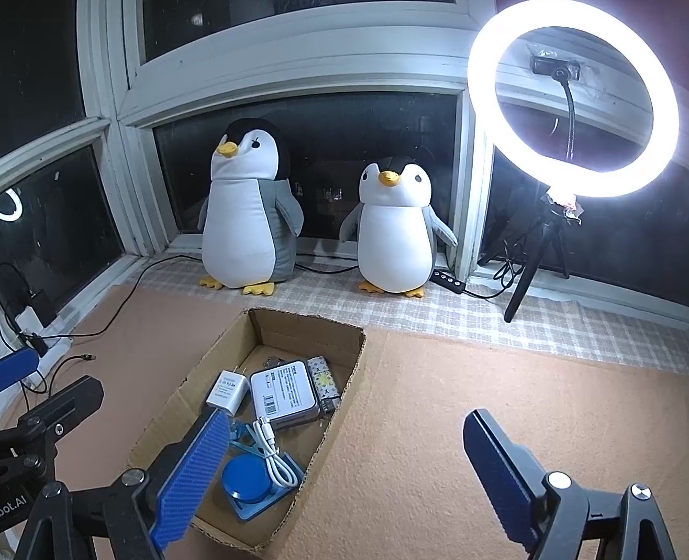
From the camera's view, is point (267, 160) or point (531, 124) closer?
point (531, 124)

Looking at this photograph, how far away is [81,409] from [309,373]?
263 millimetres

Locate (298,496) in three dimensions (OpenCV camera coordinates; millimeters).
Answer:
(-36, 166, 209)

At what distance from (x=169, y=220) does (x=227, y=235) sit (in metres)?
0.33

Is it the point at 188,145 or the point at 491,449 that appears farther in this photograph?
the point at 188,145

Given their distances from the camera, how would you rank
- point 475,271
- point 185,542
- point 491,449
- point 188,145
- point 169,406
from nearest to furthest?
1. point 491,449
2. point 185,542
3. point 169,406
4. point 475,271
5. point 188,145

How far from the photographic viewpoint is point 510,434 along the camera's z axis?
11.61 inches

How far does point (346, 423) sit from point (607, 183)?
43.5 centimetres

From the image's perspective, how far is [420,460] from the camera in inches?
11.17

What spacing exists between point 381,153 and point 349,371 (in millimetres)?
361

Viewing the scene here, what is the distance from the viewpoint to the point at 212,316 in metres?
0.50

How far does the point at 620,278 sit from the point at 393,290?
1.569ft

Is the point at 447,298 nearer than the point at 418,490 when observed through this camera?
No

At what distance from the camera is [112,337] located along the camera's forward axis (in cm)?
46.8

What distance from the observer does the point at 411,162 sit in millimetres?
438

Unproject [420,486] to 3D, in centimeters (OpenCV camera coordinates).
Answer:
(7.4, 19.7, 25.9)

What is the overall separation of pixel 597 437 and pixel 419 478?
23.6cm

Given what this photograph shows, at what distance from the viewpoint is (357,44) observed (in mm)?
373

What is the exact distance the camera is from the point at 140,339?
0.46m

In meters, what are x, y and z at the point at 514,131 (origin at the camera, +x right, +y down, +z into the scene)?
(0.207, -0.191, 0.333)

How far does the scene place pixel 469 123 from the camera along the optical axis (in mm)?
408

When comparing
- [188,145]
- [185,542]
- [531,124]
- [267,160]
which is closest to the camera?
[185,542]

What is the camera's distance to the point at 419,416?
330 millimetres
